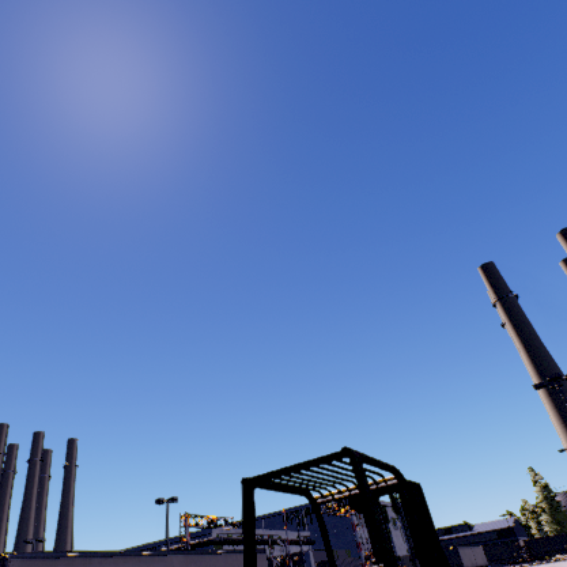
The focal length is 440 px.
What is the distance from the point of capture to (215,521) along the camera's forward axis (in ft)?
138

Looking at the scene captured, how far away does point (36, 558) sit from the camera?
13.9 m

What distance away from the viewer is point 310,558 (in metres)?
66.5

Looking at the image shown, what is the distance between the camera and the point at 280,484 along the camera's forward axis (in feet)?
10.3

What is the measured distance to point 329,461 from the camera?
2.77 m

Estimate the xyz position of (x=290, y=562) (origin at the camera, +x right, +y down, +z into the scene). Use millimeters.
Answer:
(290, 23377, 34978)

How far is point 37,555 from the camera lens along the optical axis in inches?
549

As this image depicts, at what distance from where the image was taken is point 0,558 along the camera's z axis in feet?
43.4

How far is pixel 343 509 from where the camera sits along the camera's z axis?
4836cm

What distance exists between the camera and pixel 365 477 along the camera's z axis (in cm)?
267
